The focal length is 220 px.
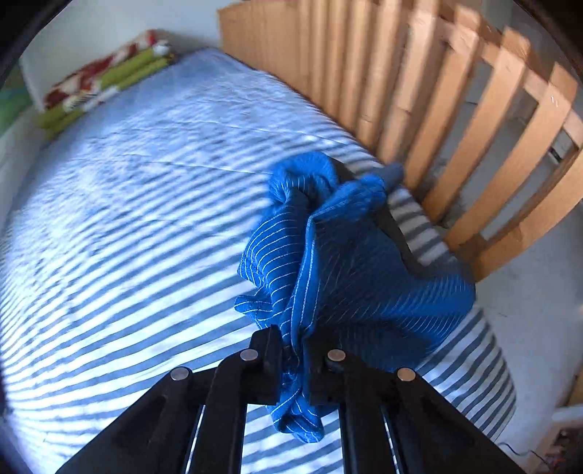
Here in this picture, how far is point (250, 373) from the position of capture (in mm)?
70

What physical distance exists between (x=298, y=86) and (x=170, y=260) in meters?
0.491

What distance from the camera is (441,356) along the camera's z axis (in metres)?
0.173

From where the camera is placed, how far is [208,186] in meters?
0.275

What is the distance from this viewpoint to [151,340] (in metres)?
0.188

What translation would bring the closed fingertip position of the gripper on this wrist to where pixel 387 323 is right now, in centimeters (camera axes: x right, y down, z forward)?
(6.6, 1.4, 1.3)

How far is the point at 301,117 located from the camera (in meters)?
0.346

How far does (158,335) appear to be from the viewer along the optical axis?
191 millimetres

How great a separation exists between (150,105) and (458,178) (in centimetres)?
74.9

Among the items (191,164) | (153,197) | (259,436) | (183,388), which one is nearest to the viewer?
(183,388)

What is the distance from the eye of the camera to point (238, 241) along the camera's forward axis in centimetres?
24.0

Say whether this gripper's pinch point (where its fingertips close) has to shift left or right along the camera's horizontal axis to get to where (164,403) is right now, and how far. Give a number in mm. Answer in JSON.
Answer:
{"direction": "left", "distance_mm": 42}

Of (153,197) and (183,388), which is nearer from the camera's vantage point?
(183,388)

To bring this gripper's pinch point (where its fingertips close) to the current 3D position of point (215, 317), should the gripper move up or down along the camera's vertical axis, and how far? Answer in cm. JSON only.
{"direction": "down", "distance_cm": 2.7}

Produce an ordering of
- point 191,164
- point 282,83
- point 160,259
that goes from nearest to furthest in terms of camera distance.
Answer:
point 160,259
point 191,164
point 282,83

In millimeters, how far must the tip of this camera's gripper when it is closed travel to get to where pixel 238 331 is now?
93

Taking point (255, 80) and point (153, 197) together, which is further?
point (255, 80)

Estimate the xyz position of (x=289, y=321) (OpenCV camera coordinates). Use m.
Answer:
(-0.001, 0.032, 0.102)

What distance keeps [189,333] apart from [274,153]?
0.258 meters

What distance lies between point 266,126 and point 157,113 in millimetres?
334

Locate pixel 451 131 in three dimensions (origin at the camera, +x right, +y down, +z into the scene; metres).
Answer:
(0.195, -0.148, 0.194)

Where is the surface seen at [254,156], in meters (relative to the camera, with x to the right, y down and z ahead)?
(-0.054, -0.137, 0.299)

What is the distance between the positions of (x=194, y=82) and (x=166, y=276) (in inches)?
25.91

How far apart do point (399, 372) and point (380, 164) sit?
11.70 inches

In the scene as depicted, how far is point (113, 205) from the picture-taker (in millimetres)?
269

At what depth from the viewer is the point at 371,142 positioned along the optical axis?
13.15 inches

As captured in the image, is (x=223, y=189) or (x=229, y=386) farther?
(x=223, y=189)
